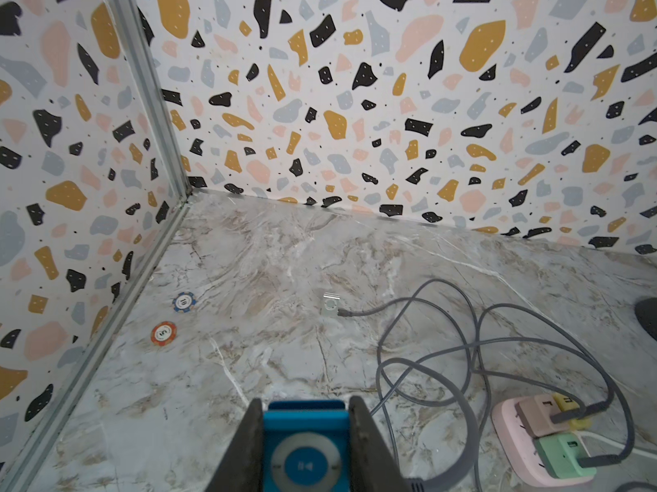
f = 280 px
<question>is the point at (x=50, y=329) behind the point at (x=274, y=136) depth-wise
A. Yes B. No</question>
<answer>B</answer>
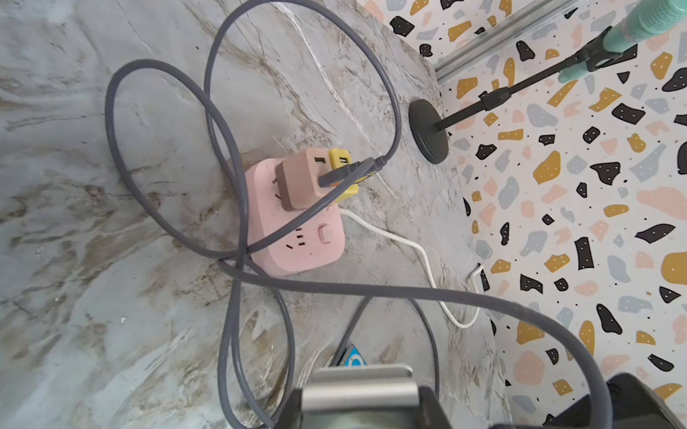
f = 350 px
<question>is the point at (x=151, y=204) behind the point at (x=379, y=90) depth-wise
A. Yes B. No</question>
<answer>B</answer>
